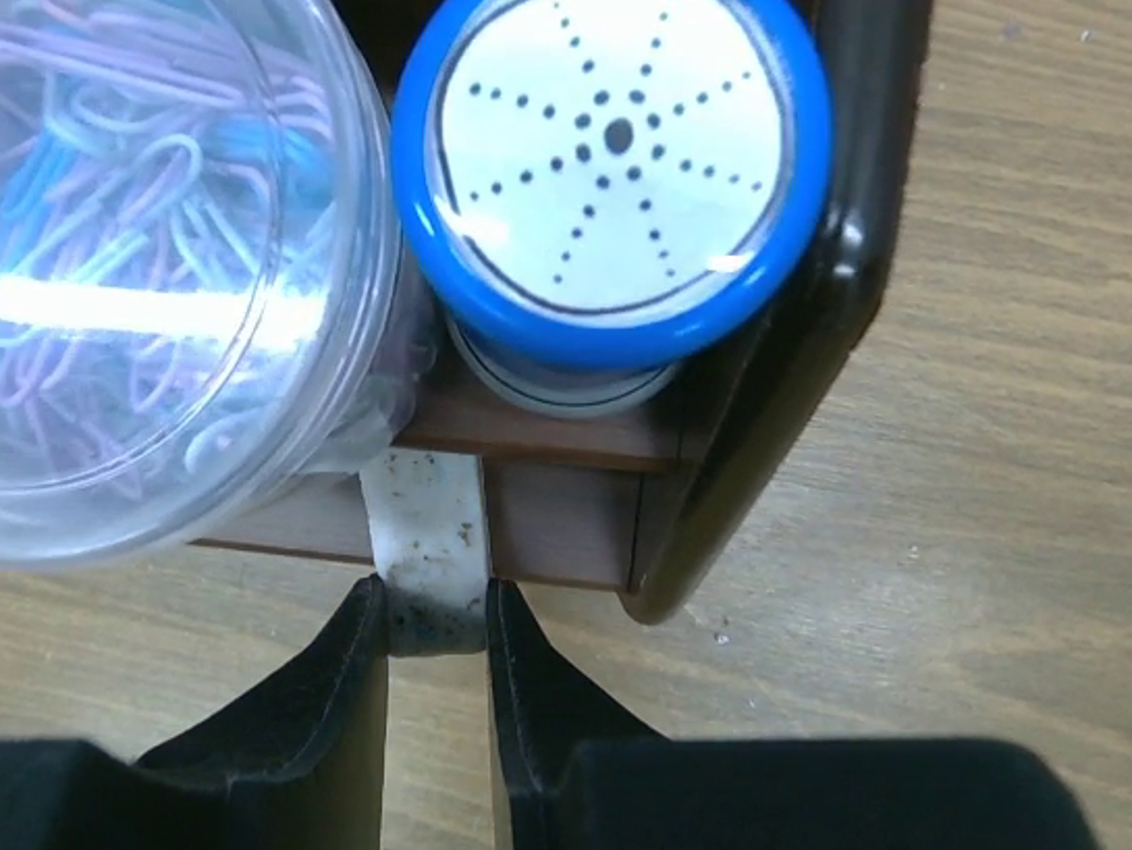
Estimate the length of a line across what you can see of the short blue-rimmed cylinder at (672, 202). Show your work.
Real size ≈ 3.2 cm
Edges: (397, 202), (823, 202)
Size in the image = 823 - 397 = 426 px
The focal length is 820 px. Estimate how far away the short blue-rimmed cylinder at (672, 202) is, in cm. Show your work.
Depth = focal length · real size / size in the image = 820 · 3.2 / 426 = 6.2 cm
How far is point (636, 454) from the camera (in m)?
0.112
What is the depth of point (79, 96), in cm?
7.2
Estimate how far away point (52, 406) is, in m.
0.073
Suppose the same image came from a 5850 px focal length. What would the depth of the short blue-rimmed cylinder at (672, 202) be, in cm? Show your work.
Depth = focal length · real size / size in the image = 5850 · 3.2 / 426 = 43.9 cm
